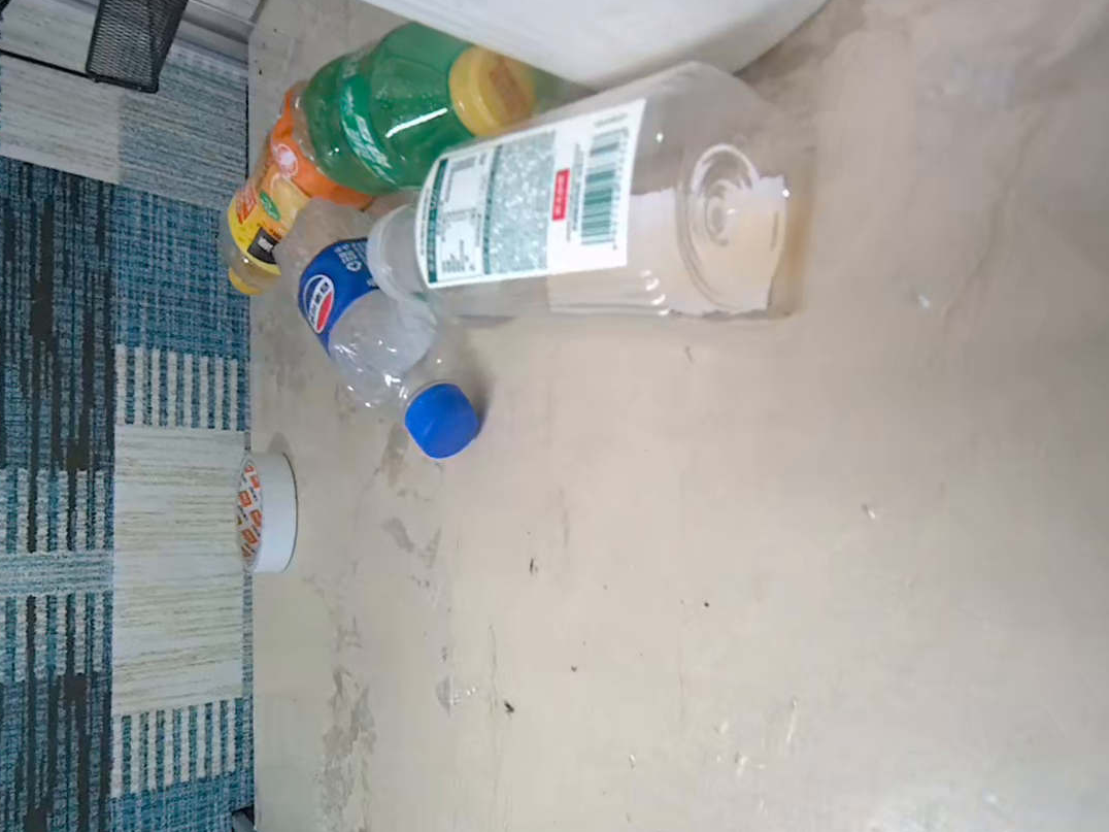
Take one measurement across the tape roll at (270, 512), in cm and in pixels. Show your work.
Physical size ≈ 9.0 cm
Opposite edges: (267, 453), (267, 573)
Size in the image = 573 − 453 = 120 px
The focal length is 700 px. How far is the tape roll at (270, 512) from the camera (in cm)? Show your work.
Distance from the camera = focal length × physical size ÷ size in the image = 700 × 9.0 ÷ 120 = 52.5 cm
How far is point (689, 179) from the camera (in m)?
0.172
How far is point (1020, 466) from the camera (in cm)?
16.0
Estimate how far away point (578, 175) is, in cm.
18.2
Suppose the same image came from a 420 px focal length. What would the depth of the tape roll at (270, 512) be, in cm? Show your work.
Distance from the camera = focal length × physical size ÷ size in the image = 420 × 9.0 ÷ 120 = 31.5 cm
